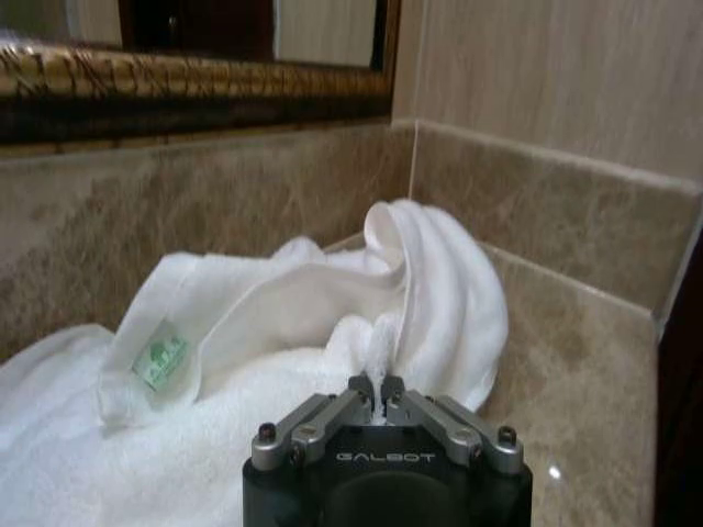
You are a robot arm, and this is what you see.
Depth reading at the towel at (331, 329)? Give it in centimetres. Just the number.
23.2
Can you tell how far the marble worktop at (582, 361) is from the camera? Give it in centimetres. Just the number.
34.5
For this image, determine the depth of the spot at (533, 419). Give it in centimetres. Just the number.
27.8
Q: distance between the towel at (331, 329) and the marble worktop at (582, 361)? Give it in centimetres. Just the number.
26.4
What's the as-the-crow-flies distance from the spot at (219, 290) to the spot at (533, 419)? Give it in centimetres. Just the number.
24.3
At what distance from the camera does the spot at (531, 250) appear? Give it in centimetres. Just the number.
49.5
